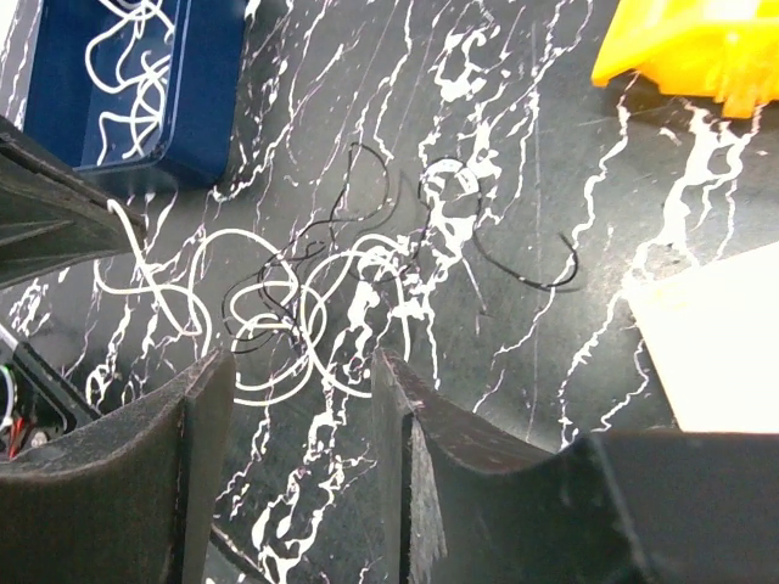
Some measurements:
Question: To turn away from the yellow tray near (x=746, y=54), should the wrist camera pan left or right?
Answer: left

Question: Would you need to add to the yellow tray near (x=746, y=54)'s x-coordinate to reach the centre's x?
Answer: no

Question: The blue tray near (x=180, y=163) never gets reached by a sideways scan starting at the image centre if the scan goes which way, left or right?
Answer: right

